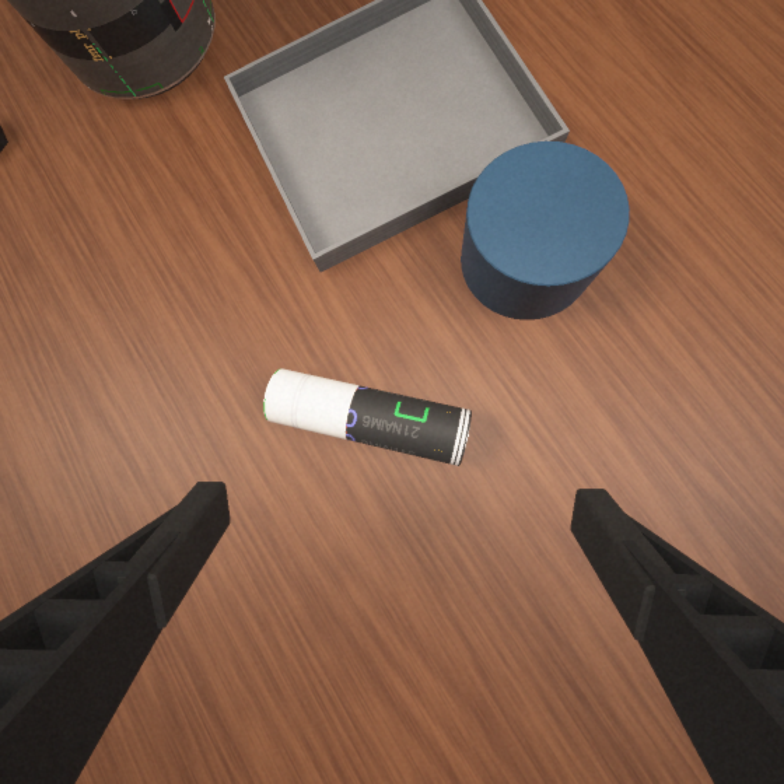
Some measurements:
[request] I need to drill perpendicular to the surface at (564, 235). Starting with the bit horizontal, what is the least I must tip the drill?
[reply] 90°.
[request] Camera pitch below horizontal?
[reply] 79°.
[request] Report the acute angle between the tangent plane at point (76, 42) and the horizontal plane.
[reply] 90°.
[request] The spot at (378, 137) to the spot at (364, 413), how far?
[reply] 4 in.
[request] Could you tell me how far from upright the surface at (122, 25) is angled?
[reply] 0°.
